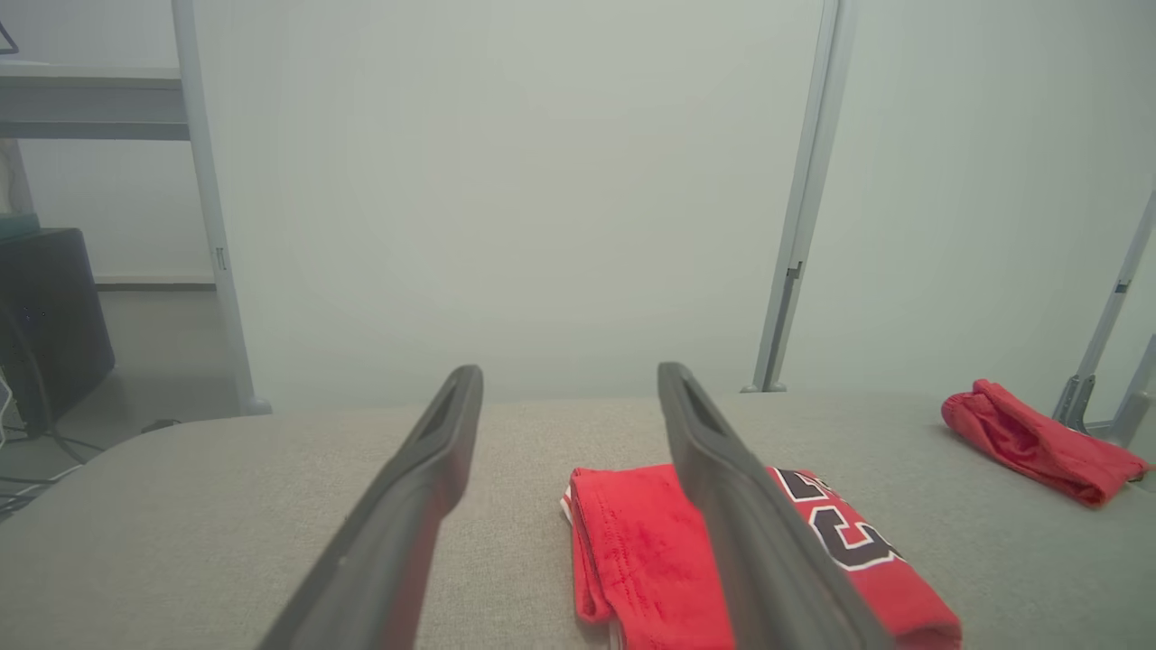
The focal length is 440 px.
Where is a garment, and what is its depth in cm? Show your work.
Location: (1017, 427)
Endpoints: (1025, 475), (1053, 420)
Size in the image = √((1053 - 1025)² + (475 - 420)²) = 62 px
True size ≈ 6.1 cm
Depth = focal length · true size / size in the image = 440 · 6.1 / 62 = 43.3 cm
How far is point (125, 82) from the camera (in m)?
0.606
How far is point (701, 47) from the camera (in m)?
0.704
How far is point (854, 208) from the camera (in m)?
0.849
